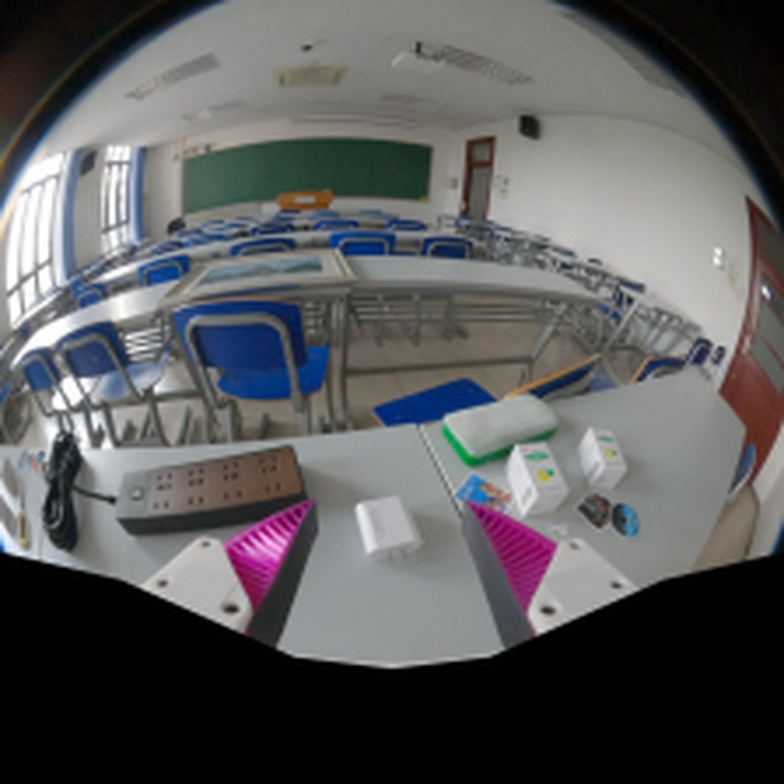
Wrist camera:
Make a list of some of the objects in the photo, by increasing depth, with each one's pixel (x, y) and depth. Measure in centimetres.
1. white power adapter: [386, 526]; 25.5 cm
2. brown power strip: [250, 488]; 26.2 cm
3. round sticker: [624, 519]; 27.4 cm
4. small white box: [537, 481]; 28.0 cm
5. small white box: [603, 463]; 30.2 cm
6. blue chair: [253, 351]; 74.3 cm
7. framed picture: [313, 267]; 95.7 cm
8. blue chair: [169, 267]; 132.3 cm
9. blue chair: [257, 246]; 138.5 cm
10. blue chair: [351, 243]; 161.3 cm
11. blue chair: [439, 246]; 174.2 cm
12. green chalkboard: [386, 169]; 546.7 cm

